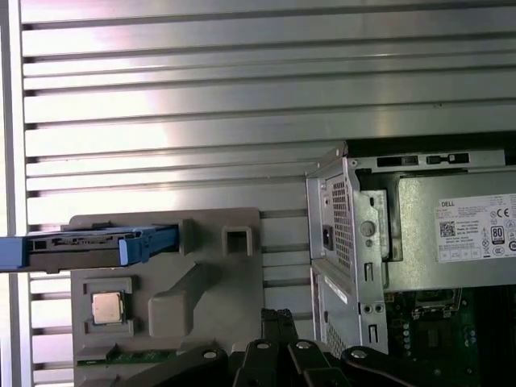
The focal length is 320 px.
A gripper closing on the small square silver chip near (x=108, y=308) needs an opening of about 3.4 cm.
Comparing how far the pale grey moulded plastic fixture near (x=217, y=281) and the white label near (x=451, y=241) are from the camera, the farther is the pale grey moulded plastic fixture.
The segment joining the pale grey moulded plastic fixture near (x=217, y=281) and the small square silver chip near (x=108, y=308) has a length of 12.0 cm.
